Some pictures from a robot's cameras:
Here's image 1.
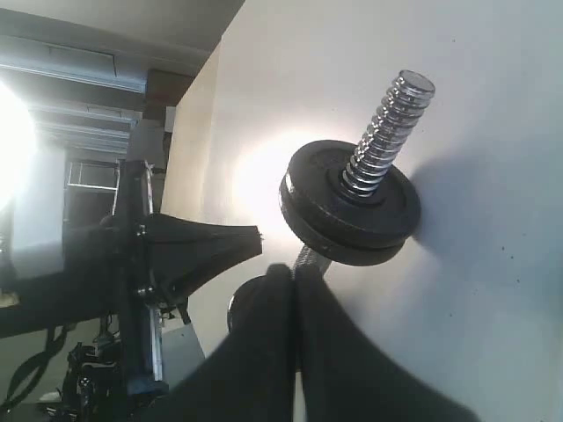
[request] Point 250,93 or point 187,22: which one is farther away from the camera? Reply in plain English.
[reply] My answer is point 187,22.
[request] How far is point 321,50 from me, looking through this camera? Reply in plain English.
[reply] Roughly 1.6 ft.
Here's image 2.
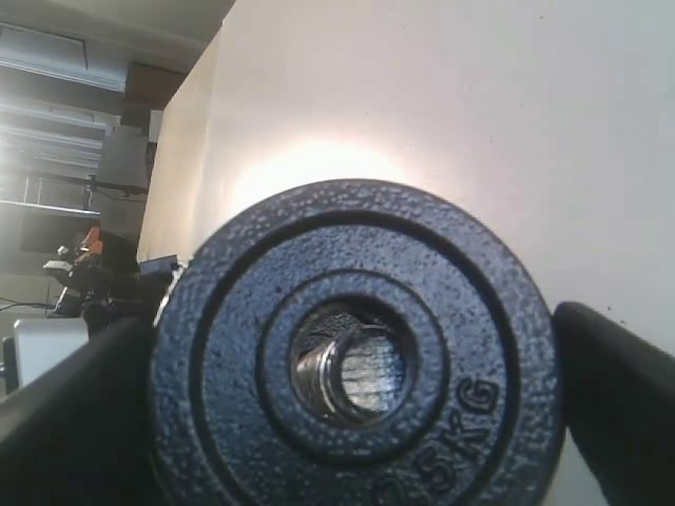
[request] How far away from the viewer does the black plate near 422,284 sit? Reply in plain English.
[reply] 0.3 ft.
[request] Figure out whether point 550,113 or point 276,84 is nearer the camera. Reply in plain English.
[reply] Point 550,113, by the look of it.
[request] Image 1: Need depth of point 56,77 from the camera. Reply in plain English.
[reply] It's 9.5 ft away.
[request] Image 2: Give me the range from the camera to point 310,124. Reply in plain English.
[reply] 1.6 ft.
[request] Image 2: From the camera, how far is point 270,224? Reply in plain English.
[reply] I'd estimate 0.3 ft.
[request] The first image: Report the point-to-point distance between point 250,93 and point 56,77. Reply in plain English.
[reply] Estimated: 8.7 ft.
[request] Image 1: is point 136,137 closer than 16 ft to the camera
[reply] Yes.
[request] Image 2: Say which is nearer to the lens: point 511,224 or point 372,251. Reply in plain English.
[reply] Pretty sure it's point 372,251.
